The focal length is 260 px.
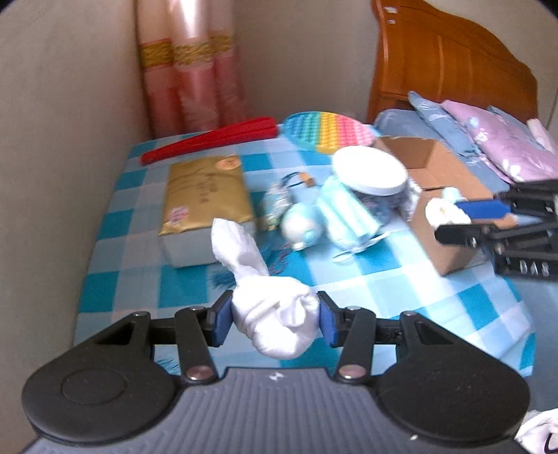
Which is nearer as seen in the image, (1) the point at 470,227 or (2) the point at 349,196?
(1) the point at 470,227

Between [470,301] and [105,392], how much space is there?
34.8 centimetres

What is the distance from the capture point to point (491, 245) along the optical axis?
123mm

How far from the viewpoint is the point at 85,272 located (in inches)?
10.39

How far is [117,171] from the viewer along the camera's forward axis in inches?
15.62

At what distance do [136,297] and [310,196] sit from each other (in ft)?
0.876

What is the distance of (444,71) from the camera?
93.2 cm

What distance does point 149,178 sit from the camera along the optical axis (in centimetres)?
40.0

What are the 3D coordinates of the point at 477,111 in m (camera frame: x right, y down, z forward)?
(0.859, -0.529, 0.766)

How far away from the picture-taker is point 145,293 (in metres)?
0.253

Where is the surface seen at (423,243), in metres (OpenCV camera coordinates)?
(0.191, 0.011, 0.300)

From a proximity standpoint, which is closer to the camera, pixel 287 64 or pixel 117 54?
pixel 117 54

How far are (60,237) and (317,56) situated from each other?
122.9cm

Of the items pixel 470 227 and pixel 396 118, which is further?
pixel 396 118

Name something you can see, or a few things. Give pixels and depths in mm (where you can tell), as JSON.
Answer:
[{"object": "blue checked tablecloth", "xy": [401, 283], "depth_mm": 269}, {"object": "hair tie", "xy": [445, 213]}, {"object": "knotted white cloth", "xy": [271, 311], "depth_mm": 127}, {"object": "red folded fan", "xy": [209, 140], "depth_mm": 465}, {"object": "gold tissue pack", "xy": [203, 196], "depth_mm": 269}, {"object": "rainbow pop mat", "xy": [328, 131], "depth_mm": 519}]

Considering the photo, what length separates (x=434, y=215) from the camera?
18.3 centimetres

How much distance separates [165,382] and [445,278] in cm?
32.4

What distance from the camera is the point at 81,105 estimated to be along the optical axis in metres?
0.250
